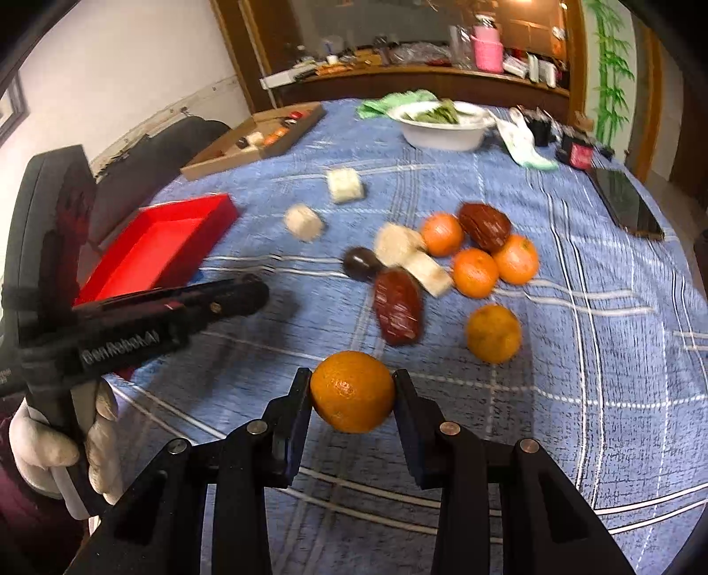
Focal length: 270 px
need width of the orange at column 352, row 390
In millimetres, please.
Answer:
roughly 34 millimetres
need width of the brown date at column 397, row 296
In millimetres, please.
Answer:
roughly 29 millimetres
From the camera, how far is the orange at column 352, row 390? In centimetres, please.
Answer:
I'd say 9.7 centimetres.
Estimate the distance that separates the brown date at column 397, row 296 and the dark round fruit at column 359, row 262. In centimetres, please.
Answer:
It's about 4.8 centimetres.
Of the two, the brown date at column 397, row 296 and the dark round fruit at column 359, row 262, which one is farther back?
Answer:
It's the dark round fruit.
